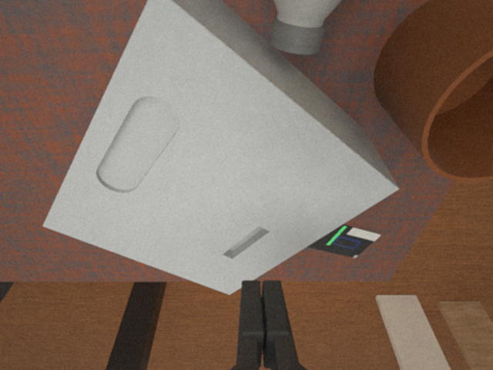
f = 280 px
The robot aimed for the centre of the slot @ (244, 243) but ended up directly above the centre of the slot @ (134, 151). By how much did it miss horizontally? 0.111 m
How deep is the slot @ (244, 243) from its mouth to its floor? 0.008 m
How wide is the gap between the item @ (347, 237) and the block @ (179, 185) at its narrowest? 0.060 m
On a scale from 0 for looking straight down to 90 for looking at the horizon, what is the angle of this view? 42°
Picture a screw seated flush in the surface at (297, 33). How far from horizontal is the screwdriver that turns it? 81°
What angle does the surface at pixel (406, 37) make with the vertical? 0°
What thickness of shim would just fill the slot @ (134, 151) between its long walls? 0.026 m
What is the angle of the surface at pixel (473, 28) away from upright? 0°
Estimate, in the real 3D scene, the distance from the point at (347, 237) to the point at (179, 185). 0.239 m
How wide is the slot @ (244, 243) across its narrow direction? 0.011 m
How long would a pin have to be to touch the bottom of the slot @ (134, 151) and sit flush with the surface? 0.003 m
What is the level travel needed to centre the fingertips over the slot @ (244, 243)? 0.065 m
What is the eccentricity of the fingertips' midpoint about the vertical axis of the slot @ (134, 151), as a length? 0.076 m
